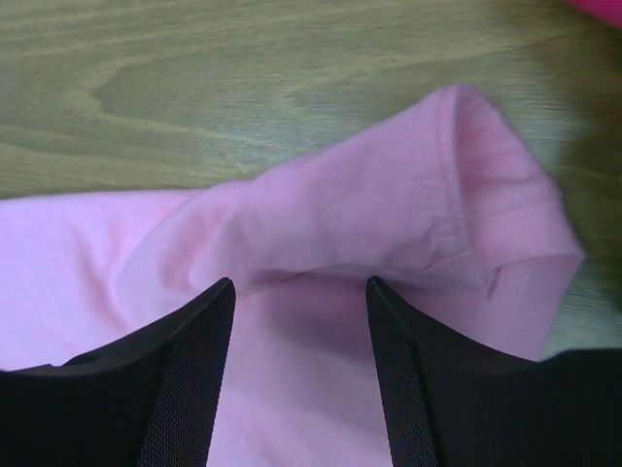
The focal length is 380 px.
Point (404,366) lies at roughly 8.7cm from the camera.
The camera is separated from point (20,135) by 20.9cm.
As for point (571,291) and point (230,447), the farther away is point (230,447).
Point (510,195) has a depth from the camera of 12.8cm.
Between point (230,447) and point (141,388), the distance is 13.7cm.
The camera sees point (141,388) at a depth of 7.1cm.
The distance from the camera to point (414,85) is 13.9cm.
